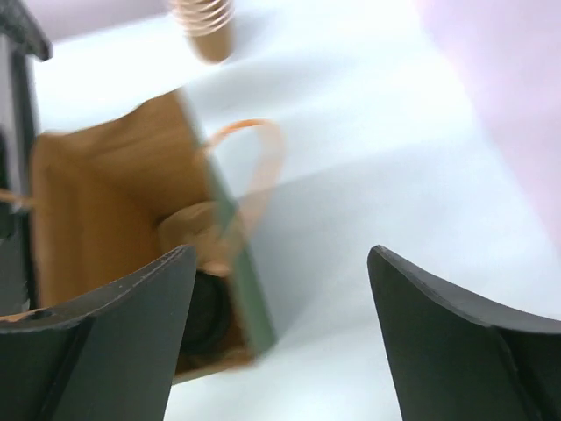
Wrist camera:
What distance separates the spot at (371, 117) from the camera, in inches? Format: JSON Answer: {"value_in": 22.4}
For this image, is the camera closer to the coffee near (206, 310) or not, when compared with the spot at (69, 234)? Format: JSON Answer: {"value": false}
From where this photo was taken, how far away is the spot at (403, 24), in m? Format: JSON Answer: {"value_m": 0.632}
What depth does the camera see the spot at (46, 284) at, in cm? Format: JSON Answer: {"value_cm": 23.3}
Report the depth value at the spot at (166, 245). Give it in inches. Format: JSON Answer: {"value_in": 18.8}
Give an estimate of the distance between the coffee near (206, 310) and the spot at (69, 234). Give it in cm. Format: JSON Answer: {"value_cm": 15.1}
